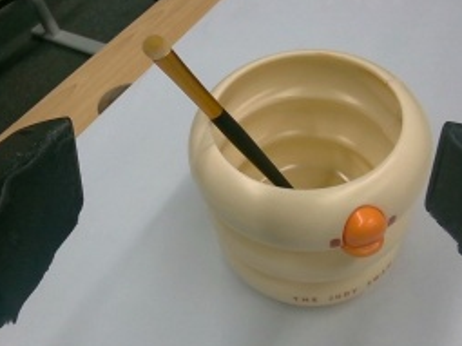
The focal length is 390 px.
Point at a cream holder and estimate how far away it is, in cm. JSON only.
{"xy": [327, 111], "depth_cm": 21.5}
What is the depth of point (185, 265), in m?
0.24
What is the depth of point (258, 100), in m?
0.21
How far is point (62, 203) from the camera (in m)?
0.09
